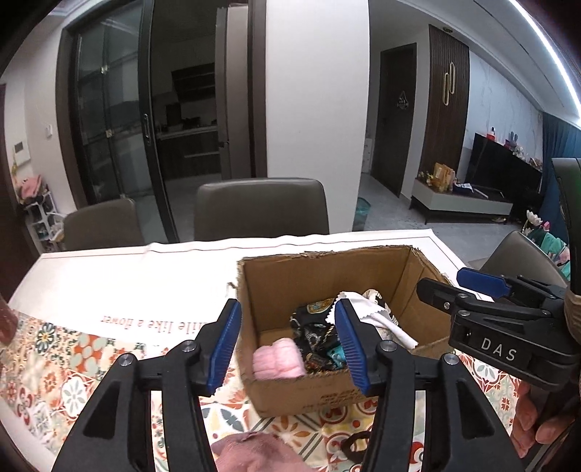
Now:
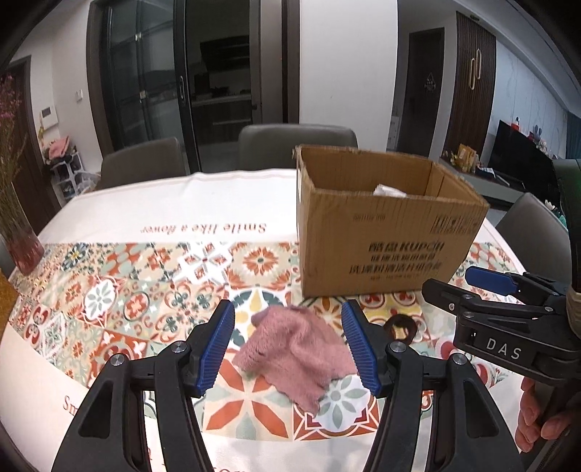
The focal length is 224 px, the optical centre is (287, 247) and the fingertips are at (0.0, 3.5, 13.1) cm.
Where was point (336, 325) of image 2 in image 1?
[294, 443]
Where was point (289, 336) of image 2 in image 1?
[245, 467]
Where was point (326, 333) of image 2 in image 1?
[284, 453]
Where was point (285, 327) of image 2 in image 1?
[239, 464]
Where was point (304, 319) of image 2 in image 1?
[258, 454]
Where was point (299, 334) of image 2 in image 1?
[255, 465]
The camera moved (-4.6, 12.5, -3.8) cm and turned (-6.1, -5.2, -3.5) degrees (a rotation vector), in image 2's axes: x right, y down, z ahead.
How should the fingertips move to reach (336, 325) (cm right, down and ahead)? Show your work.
Match in image 1: (294, 443)
Lens distortion: too large to triangulate
Depth by eye ≈ 25.7 cm
Right of the camera ≈ 5.9 cm
Down from the camera ≈ 9.6 cm
Offset = (right, down, depth) − fingertips = (5.9, 9.6, 25.7) − (0.0, 3.5, 13.1) = (5.9, 6.1, 12.6) cm
Would closing now pinch that exact spot? no
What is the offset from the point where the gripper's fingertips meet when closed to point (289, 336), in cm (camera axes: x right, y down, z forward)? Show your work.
Match in image 1: (245, 467)
Lens distortion: too large to triangulate
Depth by eye ≈ 21.2 cm
Right of the camera ≈ 0.2 cm
Down from the camera ≈ 8.9 cm
Offset = (right, down, depth) − fingertips = (0.2, 8.9, 21.2) − (0.0, 3.5, 13.1) = (0.2, 5.4, 8.1) cm
Would closing now pinch that exact spot? no
